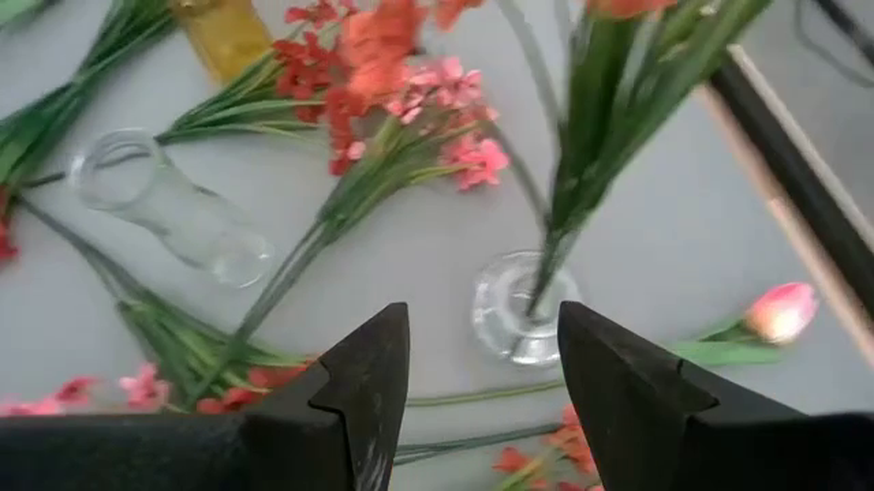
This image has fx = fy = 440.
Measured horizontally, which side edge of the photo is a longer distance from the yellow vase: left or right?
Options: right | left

right

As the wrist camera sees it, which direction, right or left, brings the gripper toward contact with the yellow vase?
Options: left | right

left

